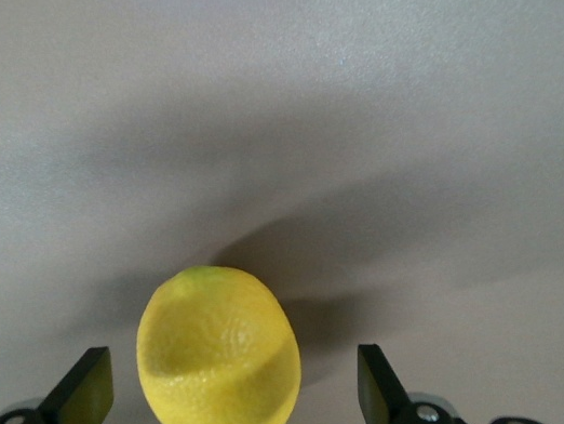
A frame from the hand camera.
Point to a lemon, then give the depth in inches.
<218, 360>, 6.0 inches

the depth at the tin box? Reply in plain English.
I don't see the tin box anywhere in the frame.

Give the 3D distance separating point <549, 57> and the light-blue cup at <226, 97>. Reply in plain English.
This image doesn't seem to have a light-blue cup in it.

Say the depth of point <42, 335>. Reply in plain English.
Close to 8.6 inches.

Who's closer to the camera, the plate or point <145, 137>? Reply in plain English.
This image doesn't seem to have a plate in it.

